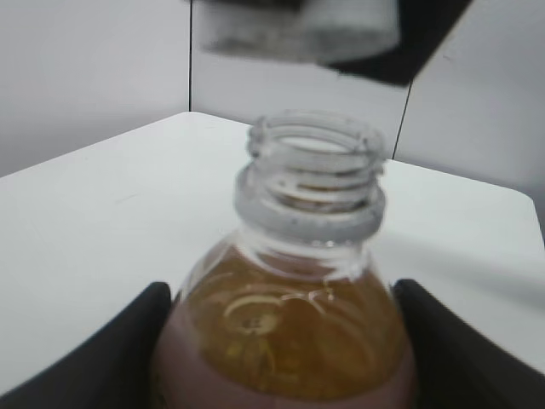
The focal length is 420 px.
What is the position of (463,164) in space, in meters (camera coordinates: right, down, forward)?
(0.249, -0.035, 0.550)

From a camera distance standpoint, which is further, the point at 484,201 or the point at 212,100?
the point at 212,100

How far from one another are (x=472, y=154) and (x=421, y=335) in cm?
50.3

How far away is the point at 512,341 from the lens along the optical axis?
1.000 ft

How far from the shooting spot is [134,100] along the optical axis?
0.62m

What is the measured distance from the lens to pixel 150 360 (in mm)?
101

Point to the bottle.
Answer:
(289, 342)

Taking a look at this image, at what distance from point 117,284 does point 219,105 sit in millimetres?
412

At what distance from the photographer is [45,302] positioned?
0.29 metres

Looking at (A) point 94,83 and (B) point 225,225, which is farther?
(A) point 94,83

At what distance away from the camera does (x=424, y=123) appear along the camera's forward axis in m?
0.55

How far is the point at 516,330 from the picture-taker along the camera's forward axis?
1.037 ft

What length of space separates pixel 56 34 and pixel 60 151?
5.83 inches

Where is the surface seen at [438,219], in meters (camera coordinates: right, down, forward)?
(0.178, 0.031, 0.449)

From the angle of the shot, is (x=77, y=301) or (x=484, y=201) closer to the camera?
(x=77, y=301)

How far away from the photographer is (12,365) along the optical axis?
0.24 m

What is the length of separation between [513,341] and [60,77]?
0.55m

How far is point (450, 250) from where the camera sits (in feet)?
1.31
